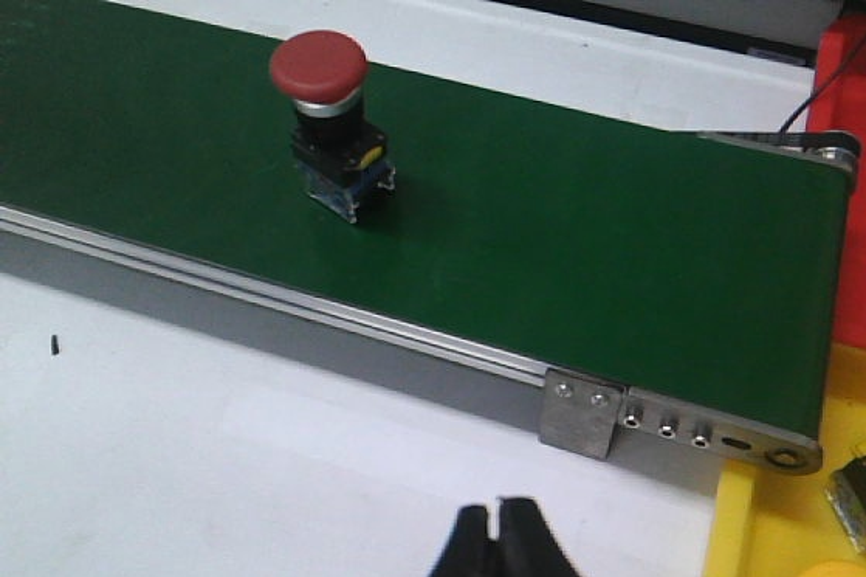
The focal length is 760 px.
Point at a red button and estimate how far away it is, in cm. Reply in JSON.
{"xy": [318, 65], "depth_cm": 29.7}
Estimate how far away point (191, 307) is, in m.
0.42
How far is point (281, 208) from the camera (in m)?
0.36
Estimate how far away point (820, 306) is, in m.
0.33
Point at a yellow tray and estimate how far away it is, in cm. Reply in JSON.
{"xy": [776, 526], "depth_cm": 35.0}
